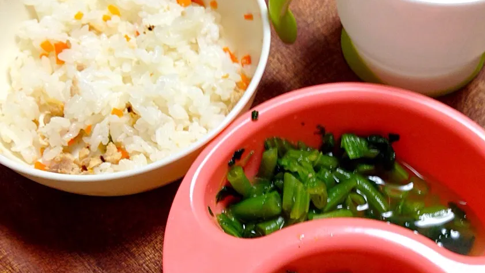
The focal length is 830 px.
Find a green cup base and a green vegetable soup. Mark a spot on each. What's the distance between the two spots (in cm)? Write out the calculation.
Green cup base: at (372, 77), depth ≈ 35.2 cm
Green vegetable soup: at (343, 191), depth ≈ 32.5 cm
Gap across the image ≈ 5.0 cm
Depth gap = 35.2 - 32.5 = 2.7 cm
Straight-line distance = sqrt(gap across the image^2 + depth gap^2) = sqrt(5.0^2 + 2.7^2) = 5.7 cm
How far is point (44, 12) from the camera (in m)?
0.364
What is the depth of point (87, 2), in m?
0.373
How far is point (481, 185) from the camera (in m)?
0.316
